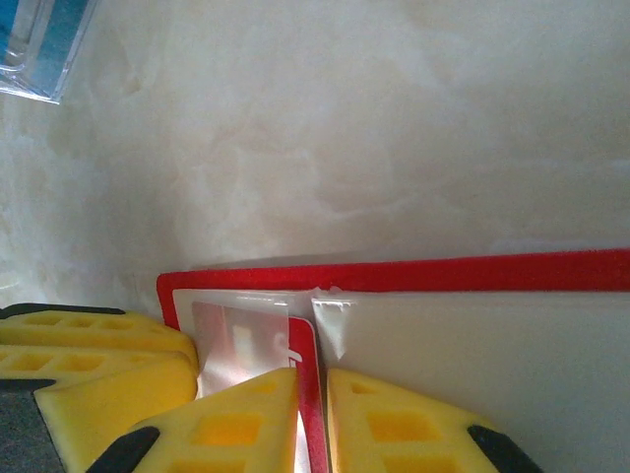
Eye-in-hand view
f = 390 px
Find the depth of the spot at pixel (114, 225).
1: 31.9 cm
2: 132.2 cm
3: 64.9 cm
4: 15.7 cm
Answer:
4
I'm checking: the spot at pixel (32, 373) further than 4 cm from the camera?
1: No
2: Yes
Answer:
2
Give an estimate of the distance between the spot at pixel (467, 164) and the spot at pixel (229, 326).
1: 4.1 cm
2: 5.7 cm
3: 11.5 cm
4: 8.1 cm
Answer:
4
